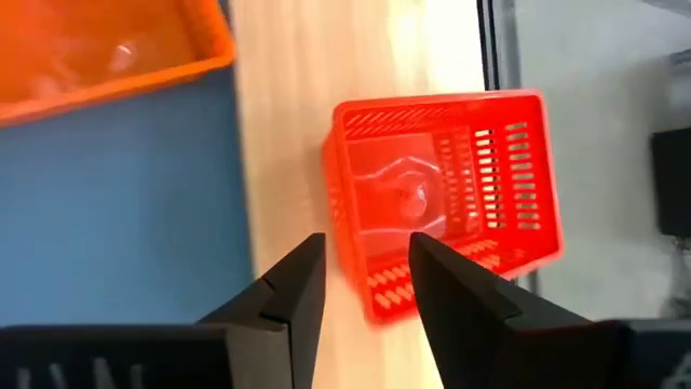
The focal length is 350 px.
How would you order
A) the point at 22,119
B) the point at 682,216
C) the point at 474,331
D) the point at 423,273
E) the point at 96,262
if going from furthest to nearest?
the point at 682,216 → the point at 96,262 → the point at 22,119 → the point at 423,273 → the point at 474,331

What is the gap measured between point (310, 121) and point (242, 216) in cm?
8.3

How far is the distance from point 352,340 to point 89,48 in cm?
24.6

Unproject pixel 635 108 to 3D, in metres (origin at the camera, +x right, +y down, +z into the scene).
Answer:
(1.362, -0.390, 1.622)

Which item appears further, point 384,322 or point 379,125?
point 379,125

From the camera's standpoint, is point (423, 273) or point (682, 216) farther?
point (682, 216)

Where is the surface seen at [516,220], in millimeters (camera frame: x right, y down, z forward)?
(127, 21, 257)

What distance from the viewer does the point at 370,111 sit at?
0.19m

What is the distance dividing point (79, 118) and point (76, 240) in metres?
0.07

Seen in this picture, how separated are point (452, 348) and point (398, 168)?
0.619 ft

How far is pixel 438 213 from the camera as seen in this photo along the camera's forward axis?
0.882 feet

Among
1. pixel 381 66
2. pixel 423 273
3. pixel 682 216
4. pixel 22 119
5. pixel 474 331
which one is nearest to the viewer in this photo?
pixel 474 331

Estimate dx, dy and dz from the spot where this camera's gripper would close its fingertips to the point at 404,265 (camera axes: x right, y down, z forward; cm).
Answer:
(3.2, 3.2, 13.5)

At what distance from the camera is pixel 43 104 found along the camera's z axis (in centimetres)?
16.9

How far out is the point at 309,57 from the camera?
0.749 ft

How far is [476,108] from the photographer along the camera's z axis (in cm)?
23.3

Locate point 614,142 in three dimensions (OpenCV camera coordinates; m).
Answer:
(1.215, -0.224, 1.557)

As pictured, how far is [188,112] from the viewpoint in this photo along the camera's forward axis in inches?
9.18

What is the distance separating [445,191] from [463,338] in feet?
0.68

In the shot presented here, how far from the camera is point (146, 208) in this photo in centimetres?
22.3

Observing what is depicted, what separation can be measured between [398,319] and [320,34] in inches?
7.28

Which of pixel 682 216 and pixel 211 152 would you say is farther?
pixel 682 216

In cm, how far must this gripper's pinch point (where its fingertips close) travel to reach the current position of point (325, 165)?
12.4

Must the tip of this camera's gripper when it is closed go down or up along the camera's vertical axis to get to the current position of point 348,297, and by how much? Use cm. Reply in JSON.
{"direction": "down", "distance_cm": 5.1}

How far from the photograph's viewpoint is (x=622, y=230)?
5.198 ft

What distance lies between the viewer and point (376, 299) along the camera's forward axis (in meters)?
0.21

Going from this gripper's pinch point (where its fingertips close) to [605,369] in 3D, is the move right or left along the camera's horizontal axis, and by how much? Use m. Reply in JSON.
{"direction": "right", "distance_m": 0.019}
